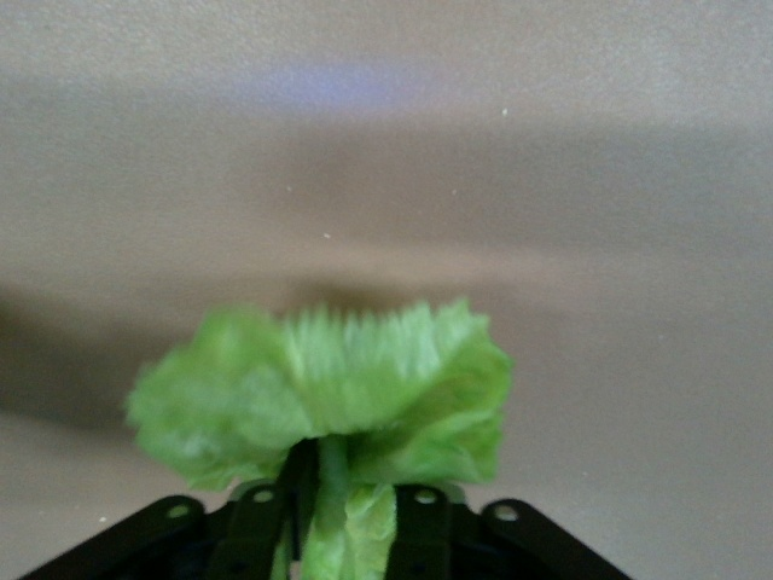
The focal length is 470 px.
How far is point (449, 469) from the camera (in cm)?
12.3
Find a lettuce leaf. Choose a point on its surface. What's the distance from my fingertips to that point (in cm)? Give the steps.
Where the fingertips would meet: at (358, 462), depth ≈ 16.4 cm
Lettuce leaf: at (401, 392), depth ≈ 12.3 cm
Forward = object depth - fingertip depth = 12.3 - 16.4 = -4.1 cm
Right of the fingertips ≈ 1.4 cm
Down from the fingertips ≈ -3.3 cm
Total distance = √(forward² + right² + down²) = √((-4.1)² + 1.4² + (-3.3)²) = 5.4 cm
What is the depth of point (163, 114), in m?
0.12
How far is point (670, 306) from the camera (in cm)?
13.9
